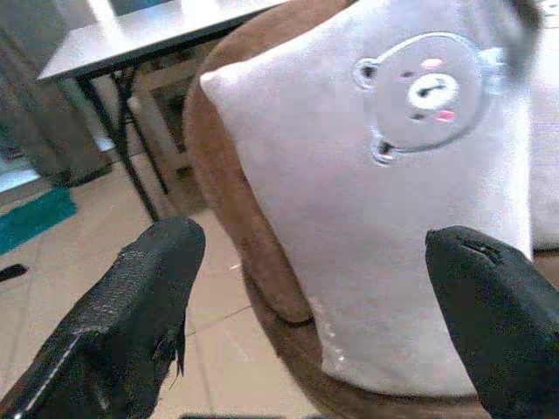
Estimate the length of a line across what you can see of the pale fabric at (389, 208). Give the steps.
Real size ≈ 23.1 cm
Endpoints: (287, 252), (528, 149)
Apparent size = √((528 − 287)² + (252 − 149)²) = 262 px
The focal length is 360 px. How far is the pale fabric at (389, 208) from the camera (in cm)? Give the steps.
Distance from the camera = focal length × real size / apparent size = 360 × 23.1 / 262 = 31.7 cm
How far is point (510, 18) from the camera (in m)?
0.226
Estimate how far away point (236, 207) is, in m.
0.463
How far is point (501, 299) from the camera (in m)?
0.070
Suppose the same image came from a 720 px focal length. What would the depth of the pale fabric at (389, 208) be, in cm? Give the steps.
Distance from the camera = focal length × real size / apparent size = 720 × 23.1 / 262 = 63.5 cm
